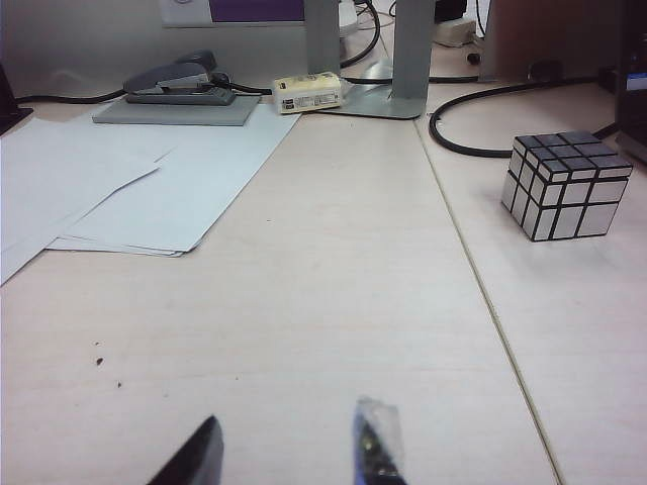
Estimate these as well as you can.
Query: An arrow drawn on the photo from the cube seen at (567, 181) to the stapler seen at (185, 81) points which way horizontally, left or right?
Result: Left.
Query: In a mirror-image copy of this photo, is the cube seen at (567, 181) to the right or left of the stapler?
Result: Left.
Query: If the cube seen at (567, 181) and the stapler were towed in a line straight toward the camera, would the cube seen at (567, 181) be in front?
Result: Yes.
